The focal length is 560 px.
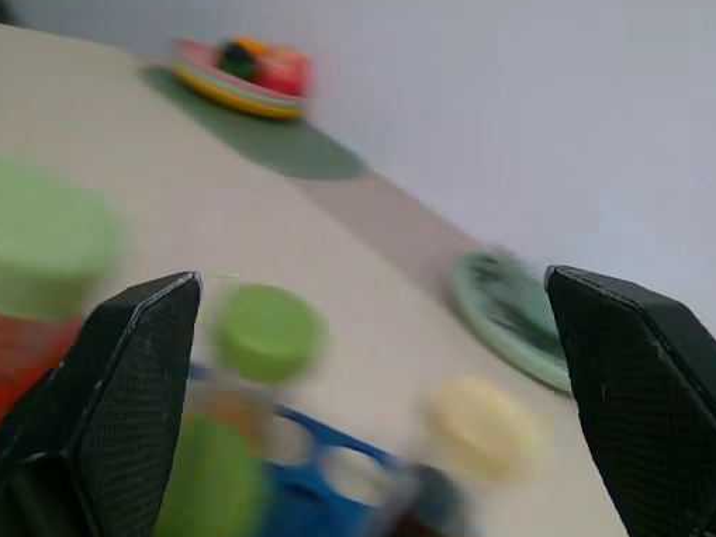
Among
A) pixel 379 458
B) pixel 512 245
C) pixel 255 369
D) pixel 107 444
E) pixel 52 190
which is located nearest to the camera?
pixel 107 444

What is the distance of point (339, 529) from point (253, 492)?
104 millimetres

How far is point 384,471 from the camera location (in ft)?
0.791

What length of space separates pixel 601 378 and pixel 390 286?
0.393 m

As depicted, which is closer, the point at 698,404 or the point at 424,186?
the point at 698,404

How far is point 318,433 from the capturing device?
23.8 centimetres

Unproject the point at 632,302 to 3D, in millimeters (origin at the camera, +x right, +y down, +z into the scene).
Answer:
(37, 5, 78)

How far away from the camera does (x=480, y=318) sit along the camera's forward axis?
1.490ft

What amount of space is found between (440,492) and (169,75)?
0.726 m

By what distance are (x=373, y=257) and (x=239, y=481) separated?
404 millimetres

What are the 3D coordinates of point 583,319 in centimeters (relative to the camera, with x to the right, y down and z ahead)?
(3.5, 0.8, 8.9)

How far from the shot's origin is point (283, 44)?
2.658 ft

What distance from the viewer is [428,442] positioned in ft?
0.560

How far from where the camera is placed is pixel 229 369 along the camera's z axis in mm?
156

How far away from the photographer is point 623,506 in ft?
0.258

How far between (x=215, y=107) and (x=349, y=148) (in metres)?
0.189

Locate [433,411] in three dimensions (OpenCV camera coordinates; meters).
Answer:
(0.023, 0.043, 0.170)

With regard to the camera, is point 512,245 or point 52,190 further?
point 512,245

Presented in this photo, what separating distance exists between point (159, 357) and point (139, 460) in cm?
1.5

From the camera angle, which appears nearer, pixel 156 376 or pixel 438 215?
pixel 156 376

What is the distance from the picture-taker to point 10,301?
0.095 metres

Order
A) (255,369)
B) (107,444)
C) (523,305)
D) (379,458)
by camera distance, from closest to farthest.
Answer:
(107,444) < (255,369) < (379,458) < (523,305)

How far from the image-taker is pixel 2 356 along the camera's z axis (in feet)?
0.343
